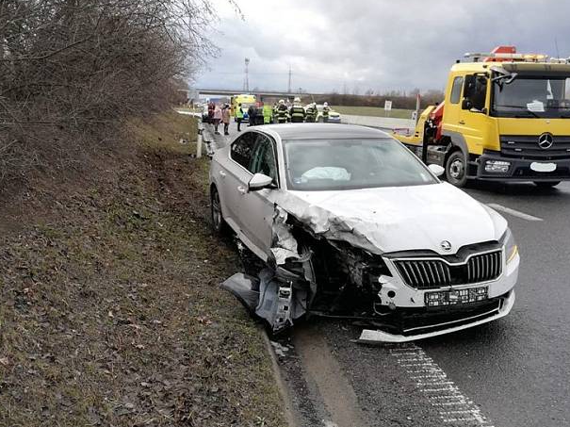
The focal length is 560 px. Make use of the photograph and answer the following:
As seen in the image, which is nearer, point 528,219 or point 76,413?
point 76,413

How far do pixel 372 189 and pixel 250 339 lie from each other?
1.92 meters

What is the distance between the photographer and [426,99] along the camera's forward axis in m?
18.3

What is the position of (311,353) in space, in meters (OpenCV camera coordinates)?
(0.21, 1.12, 4.48)

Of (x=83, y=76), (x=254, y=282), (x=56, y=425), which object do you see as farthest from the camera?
(x=83, y=76)

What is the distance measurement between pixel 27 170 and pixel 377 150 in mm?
4029

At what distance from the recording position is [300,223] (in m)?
4.76

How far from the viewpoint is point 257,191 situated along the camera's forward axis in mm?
5871

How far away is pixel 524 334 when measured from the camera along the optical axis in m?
4.78

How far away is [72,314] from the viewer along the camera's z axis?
411 centimetres

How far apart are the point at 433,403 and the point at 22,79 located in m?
5.57

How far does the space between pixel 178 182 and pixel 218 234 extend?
4.18m

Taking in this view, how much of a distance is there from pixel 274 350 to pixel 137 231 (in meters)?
3.13

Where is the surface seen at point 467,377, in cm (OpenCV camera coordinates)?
(131, 118, 406)

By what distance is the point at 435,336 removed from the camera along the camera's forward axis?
4677 millimetres

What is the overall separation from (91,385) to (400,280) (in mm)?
2286

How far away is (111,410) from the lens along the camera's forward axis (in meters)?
3.12

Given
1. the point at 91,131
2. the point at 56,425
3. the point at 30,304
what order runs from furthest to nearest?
the point at 91,131
the point at 30,304
the point at 56,425

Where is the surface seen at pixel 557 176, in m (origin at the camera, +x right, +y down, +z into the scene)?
(5.41, -0.73, 11.40)

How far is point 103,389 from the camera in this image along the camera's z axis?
3.31 meters

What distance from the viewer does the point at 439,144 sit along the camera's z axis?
1367 cm

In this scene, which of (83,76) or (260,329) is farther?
(83,76)

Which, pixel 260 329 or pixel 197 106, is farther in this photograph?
pixel 197 106
